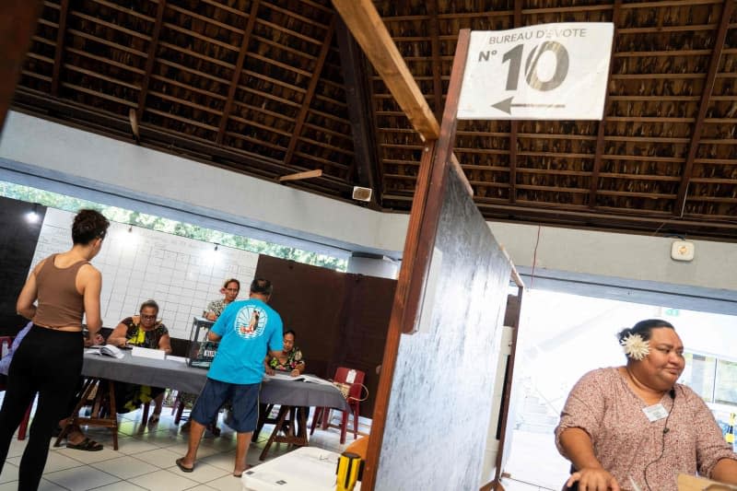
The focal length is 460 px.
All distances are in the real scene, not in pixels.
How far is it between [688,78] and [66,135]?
7.87m

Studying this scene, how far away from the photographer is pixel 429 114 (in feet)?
5.33

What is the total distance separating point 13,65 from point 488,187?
6920 mm

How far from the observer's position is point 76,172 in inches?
241

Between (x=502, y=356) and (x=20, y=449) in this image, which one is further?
(x=502, y=356)

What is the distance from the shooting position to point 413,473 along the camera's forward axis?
1.87 meters

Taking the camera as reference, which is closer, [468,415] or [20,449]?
[468,415]

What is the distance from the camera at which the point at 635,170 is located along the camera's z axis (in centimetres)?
605

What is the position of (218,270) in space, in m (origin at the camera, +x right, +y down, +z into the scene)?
(-2.14, 0.36, 6.50)

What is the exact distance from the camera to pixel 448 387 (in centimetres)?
223

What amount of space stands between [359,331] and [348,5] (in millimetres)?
6091

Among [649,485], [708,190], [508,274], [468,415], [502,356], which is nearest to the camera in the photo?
[649,485]

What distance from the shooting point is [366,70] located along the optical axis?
20.6ft

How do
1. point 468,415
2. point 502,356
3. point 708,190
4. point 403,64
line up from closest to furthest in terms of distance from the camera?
point 403,64
point 468,415
point 502,356
point 708,190

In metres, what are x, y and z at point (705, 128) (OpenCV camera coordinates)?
(4.05, -1.41, 5.48)

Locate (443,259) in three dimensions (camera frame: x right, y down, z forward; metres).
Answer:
(0.30, 0.06, 1.84)

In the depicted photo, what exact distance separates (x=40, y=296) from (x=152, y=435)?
272 cm

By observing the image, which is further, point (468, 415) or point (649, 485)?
point (468, 415)

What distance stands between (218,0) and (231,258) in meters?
3.42

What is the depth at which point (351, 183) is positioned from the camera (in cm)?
743

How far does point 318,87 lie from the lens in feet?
21.7

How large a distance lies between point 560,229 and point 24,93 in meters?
7.67

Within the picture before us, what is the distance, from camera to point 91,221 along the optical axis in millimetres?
2525
